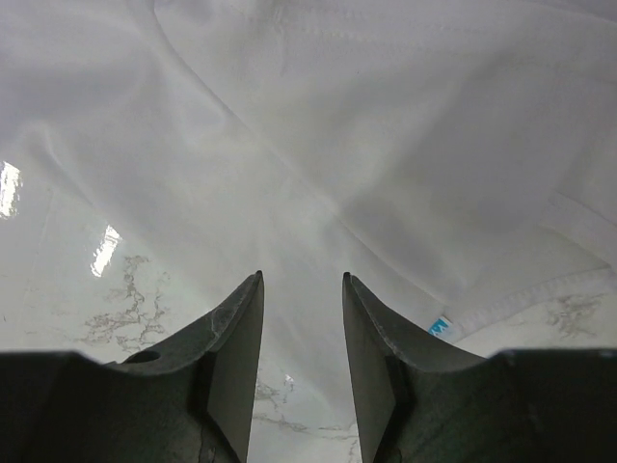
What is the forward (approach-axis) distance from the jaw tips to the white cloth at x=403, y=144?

54 mm ahead.

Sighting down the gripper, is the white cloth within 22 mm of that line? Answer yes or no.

no

